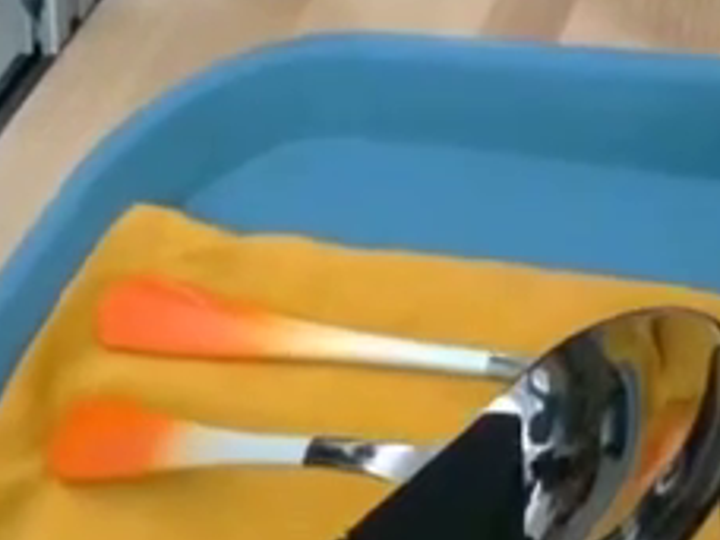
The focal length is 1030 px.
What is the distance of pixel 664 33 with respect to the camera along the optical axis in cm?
25.9

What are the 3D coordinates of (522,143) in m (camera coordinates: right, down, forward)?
(0.041, -0.031, 0.250)

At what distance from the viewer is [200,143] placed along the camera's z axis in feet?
0.951

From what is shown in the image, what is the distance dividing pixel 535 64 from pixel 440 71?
26 mm

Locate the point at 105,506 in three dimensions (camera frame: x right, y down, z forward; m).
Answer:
(-0.054, 0.052, 0.233)

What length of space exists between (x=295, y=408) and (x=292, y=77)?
0.100 meters

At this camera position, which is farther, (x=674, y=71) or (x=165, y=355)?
(x=165, y=355)

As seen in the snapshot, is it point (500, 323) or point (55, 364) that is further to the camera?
point (55, 364)

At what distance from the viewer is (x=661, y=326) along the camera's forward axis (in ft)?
0.340

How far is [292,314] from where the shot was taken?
24.0 cm

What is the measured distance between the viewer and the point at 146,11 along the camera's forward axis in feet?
1.194

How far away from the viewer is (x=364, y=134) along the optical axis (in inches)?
10.87

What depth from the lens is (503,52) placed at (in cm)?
24.9

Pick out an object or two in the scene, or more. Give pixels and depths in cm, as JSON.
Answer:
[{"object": "shiny metal spoon", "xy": [611, 459], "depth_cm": 9.6}, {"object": "yellow napkin", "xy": [298, 528], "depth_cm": 20.5}]

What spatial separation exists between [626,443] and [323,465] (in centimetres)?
12.3

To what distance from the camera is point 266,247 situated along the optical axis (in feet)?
0.834
